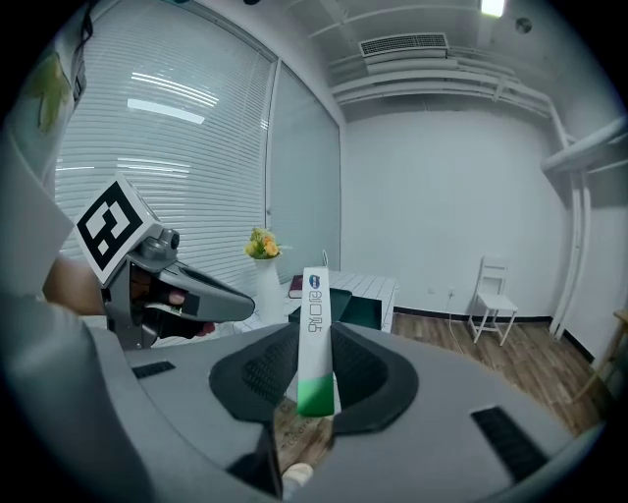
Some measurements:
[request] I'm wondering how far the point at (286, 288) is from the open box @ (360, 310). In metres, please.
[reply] approx. 0.439 m
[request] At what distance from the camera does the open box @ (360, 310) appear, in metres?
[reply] approx. 0.561 m
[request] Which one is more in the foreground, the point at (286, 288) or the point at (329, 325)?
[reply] the point at (329, 325)
